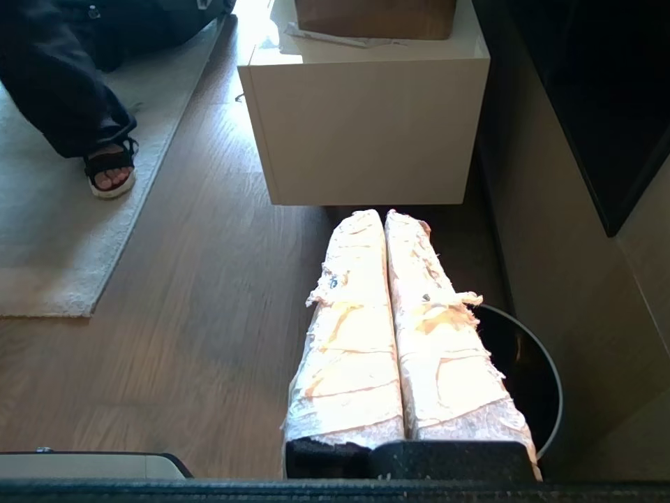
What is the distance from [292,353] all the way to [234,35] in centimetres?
132.8

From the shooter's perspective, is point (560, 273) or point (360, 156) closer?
point (560, 273)

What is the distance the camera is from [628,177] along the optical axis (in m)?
0.437

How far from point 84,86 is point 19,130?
440mm

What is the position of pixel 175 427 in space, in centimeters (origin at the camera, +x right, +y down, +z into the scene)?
(-26.9, 29.7, 75.8)

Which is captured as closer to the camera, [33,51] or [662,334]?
[662,334]

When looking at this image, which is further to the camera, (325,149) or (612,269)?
(325,149)

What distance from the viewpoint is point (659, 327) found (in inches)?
14.96

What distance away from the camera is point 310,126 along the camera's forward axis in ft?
2.516

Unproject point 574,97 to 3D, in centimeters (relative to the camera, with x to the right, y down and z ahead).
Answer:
(29.8, -19.2, 55.5)

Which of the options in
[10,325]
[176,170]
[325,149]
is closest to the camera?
[325,149]

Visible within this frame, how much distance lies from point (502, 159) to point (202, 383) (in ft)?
2.312

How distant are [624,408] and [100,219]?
1.091 metres

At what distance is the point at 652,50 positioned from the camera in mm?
398

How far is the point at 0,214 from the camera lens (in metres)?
1.114

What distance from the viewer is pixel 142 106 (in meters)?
1.390

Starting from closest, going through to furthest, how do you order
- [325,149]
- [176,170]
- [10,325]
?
[325,149]
[10,325]
[176,170]

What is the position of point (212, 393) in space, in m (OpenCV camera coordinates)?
(-0.216, 0.250, 0.794)

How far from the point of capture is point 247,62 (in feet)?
2.295

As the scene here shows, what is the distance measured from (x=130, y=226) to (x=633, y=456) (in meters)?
1.039

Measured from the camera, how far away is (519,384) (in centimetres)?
54.3

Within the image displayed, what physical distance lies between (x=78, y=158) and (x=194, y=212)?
42.8 centimetres

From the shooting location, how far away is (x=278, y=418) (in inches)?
29.98
